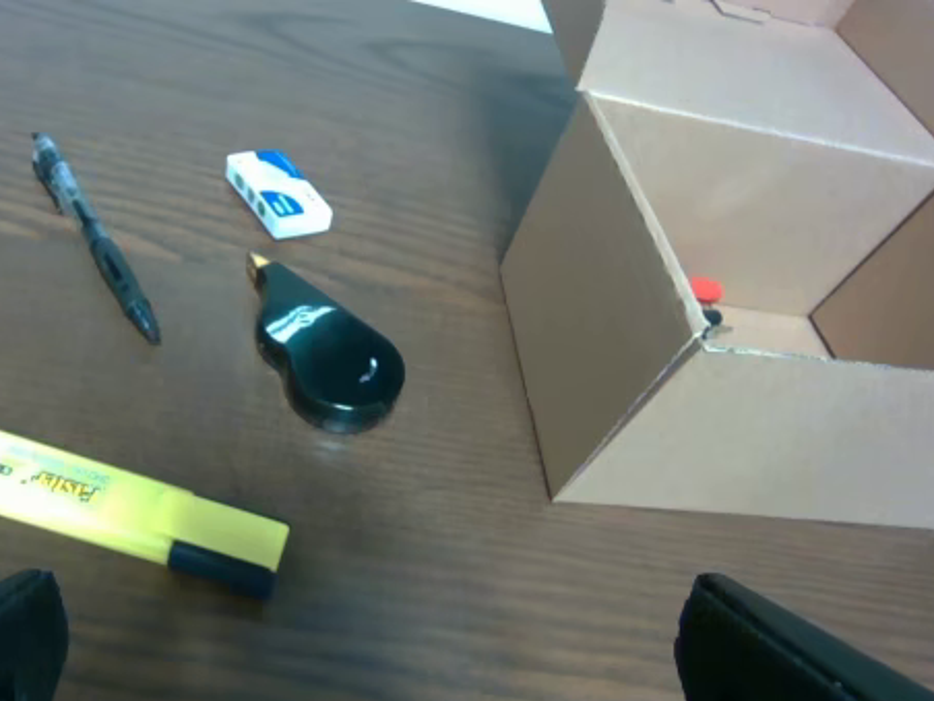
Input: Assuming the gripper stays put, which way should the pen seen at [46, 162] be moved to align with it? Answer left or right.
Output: right
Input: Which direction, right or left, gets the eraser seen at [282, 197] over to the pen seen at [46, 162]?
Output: left
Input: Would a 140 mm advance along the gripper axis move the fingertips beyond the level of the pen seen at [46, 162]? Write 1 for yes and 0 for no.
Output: 0
